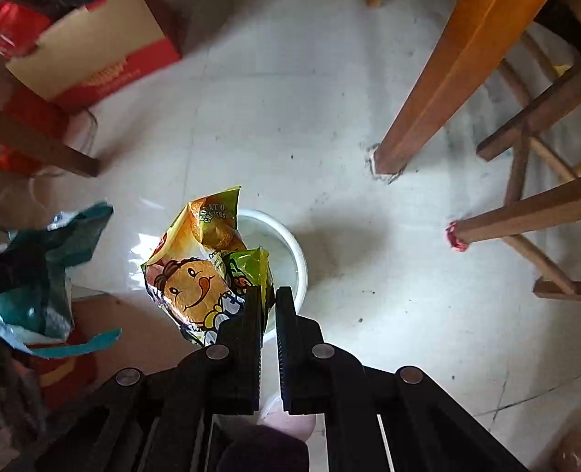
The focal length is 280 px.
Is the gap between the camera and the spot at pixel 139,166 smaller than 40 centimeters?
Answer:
No
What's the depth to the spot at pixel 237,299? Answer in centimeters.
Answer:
12.2 centimeters
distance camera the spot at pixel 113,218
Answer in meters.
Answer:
0.538 meters
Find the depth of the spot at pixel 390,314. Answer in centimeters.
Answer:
50.0 centimeters
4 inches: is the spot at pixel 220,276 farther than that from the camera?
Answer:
Yes
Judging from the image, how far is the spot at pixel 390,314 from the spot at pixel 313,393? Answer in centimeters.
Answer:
48.5 centimeters
